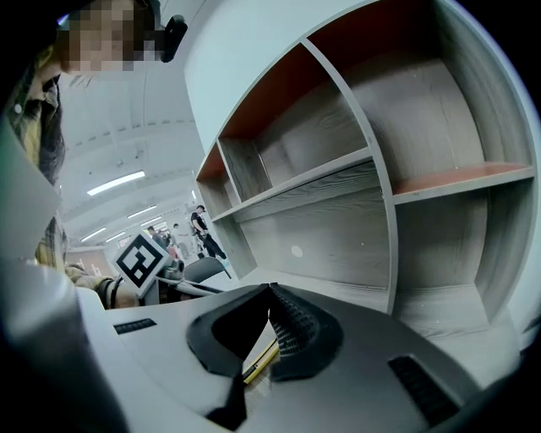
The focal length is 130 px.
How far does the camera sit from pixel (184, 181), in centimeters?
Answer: The camera is 351.0 centimeters from pixel (184, 181).
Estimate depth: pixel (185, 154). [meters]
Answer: I'd estimate 2.444 meters.
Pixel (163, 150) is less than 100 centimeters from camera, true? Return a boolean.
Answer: false
